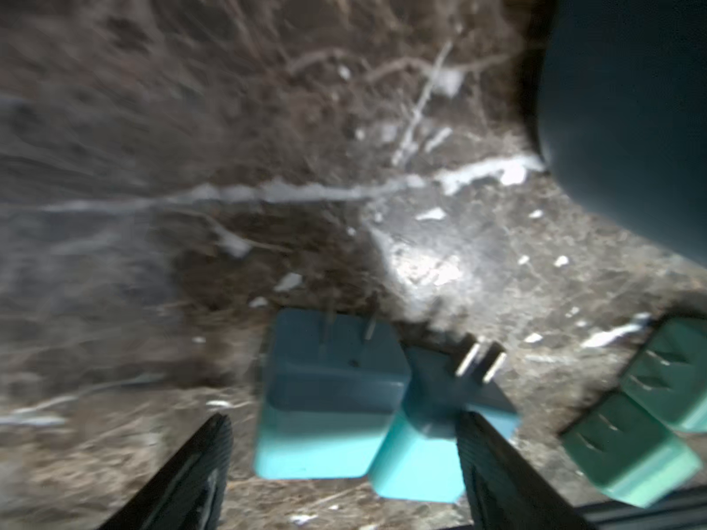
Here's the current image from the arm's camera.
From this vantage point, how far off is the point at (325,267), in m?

0.092 metres.

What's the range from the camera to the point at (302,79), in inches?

2.7 inches.

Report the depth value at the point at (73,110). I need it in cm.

6.2 centimetres.

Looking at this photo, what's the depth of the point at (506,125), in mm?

83 millimetres.

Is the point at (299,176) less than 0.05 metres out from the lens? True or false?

False.

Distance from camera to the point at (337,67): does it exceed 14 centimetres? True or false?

False.

